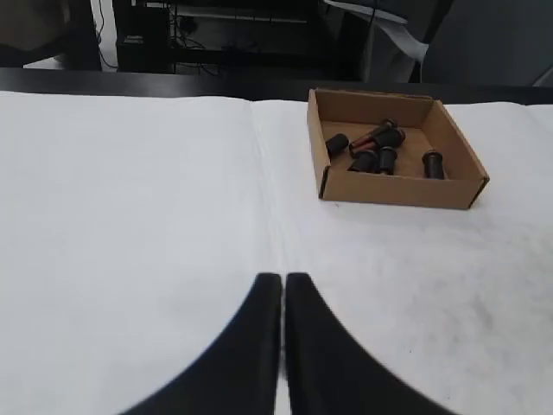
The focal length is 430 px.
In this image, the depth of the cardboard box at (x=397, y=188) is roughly 15 inches.
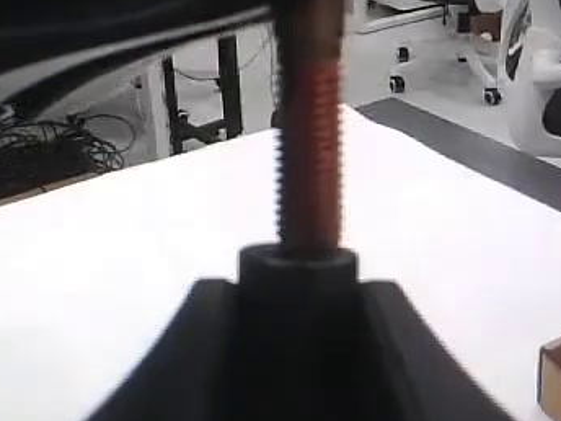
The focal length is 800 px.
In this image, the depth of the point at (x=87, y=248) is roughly 27 inches.
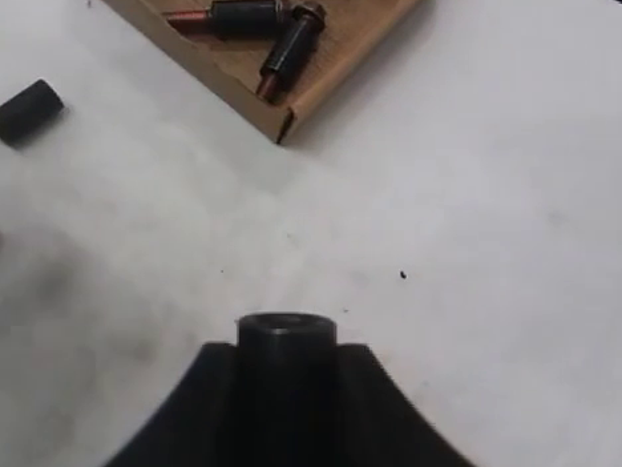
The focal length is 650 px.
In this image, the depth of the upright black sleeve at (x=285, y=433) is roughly 4 inches.
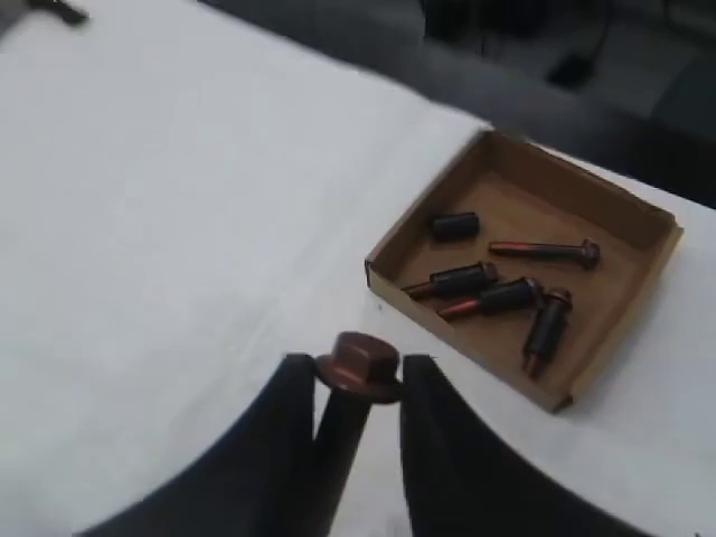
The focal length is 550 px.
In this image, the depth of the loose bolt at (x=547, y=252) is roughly 16 inches.
